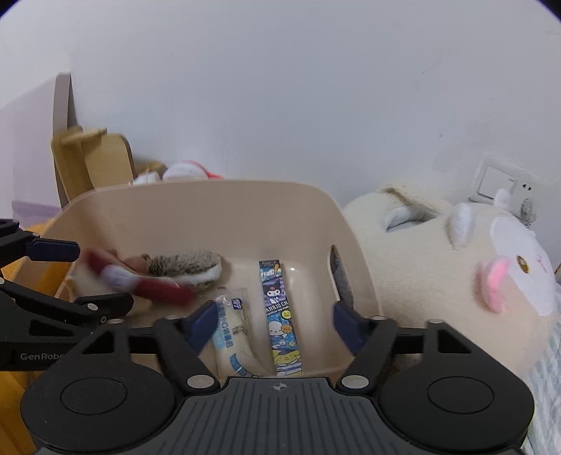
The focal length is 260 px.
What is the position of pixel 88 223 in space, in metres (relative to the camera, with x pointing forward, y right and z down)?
(0.250, -0.228, -0.027)

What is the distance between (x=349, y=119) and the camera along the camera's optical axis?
329 millimetres

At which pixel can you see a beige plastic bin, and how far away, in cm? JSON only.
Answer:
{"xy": [196, 209], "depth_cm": 27.6}

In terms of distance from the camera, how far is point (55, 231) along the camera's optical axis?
19.8 centimetres

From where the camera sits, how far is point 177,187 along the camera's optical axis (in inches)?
10.17

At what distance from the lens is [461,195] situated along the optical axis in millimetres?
353

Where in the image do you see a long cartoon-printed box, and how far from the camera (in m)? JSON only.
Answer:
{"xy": [280, 315], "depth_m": 0.248}

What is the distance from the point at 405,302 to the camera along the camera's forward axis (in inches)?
7.23

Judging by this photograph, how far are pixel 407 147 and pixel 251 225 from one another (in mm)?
254

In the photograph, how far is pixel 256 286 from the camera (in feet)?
0.984

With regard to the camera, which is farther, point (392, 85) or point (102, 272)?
point (392, 85)

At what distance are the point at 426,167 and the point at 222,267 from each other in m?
0.329

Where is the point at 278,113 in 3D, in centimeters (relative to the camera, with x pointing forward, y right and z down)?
(34.4, -0.3, -19.0)

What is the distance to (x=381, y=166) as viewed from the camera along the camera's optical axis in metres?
0.362

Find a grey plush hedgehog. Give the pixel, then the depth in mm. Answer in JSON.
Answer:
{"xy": [185, 267], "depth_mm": 261}

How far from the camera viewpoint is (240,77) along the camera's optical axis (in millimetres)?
317

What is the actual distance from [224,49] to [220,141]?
0.151 m

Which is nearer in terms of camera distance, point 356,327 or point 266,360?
point 356,327

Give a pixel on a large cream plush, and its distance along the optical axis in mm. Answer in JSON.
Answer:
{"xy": [455, 265], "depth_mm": 171}

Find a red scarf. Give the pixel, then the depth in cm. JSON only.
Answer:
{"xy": [137, 284], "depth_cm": 18.5}

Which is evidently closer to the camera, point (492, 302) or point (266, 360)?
point (492, 302)

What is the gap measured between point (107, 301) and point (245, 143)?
0.315m
